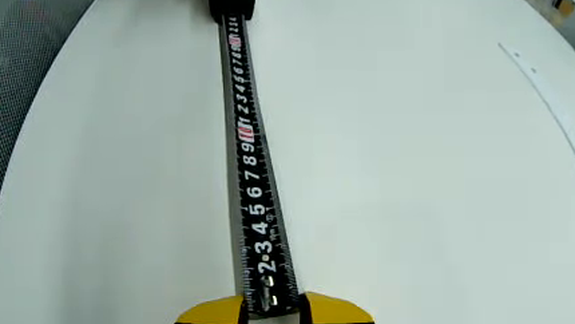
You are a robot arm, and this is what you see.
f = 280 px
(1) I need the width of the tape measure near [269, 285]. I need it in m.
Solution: About 0.024 m
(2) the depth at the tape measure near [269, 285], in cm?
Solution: About 11.2 cm
